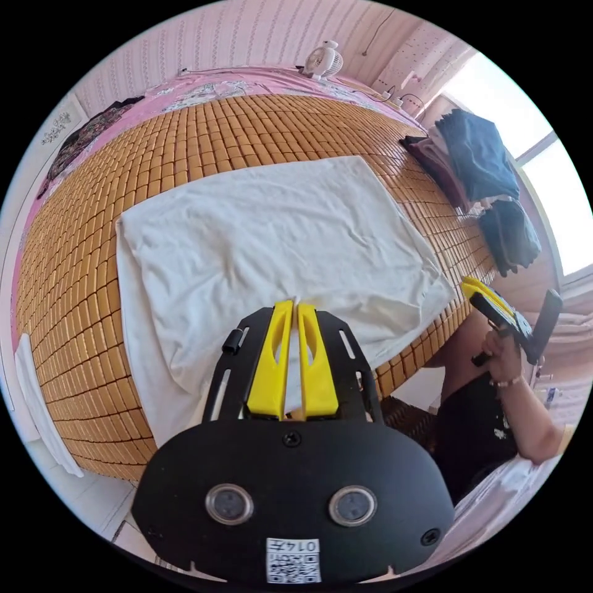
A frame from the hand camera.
What's the camera depth reading for point x=227, y=193, in cm? Digits only.
Answer: 19.3
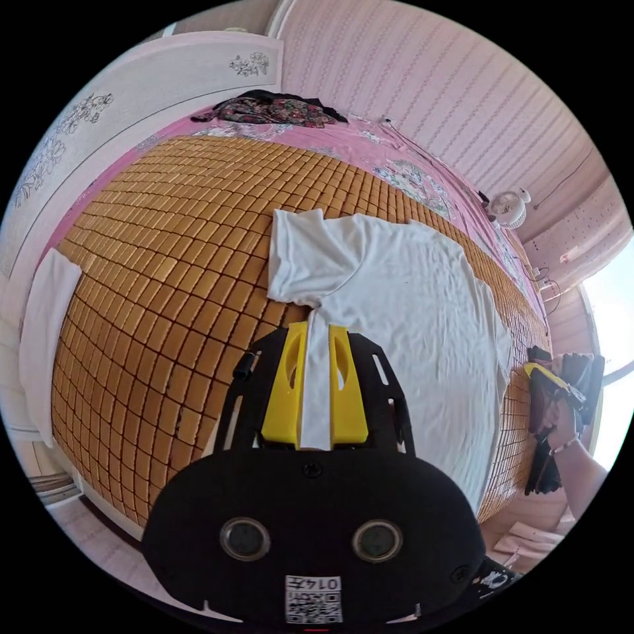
What's the camera depth reading for point x=260, y=306, in cm? Digits only.
Answer: 21.2
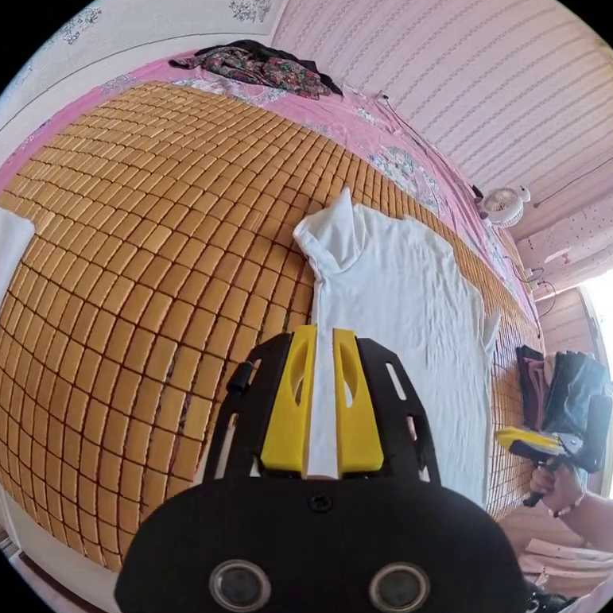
What's the camera depth reading for point x=434, y=183, in cm? Digits only.
Answer: 67.0
